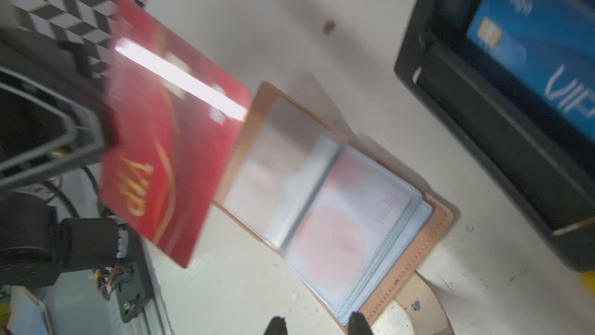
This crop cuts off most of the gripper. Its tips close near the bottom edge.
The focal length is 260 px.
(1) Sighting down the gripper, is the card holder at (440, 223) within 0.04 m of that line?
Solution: No
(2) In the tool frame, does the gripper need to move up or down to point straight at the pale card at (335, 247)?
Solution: Down
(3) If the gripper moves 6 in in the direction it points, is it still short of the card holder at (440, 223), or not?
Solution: No
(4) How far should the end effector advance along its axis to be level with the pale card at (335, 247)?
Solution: 0.076 m
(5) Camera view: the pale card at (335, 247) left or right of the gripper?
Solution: Right
